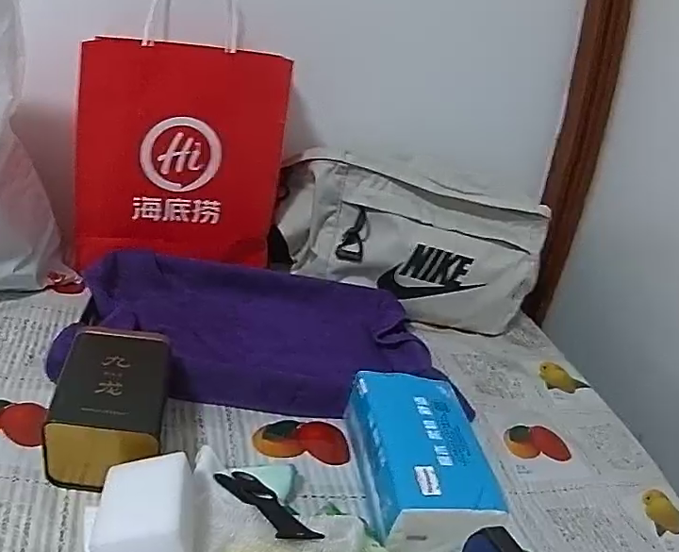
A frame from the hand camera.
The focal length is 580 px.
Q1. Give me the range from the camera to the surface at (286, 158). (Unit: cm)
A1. Its depth is about 72.0 centimeters.

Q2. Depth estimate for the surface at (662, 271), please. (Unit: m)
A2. Depth: 0.752 meters.

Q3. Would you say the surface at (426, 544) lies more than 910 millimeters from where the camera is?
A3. no

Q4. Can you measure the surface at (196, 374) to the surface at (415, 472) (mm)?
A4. My estimate is 200 millimeters.

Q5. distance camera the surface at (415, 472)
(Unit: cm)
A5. The depth is 38.1 centimeters.

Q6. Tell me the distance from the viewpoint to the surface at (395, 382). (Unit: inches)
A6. Close to 18.7 inches.

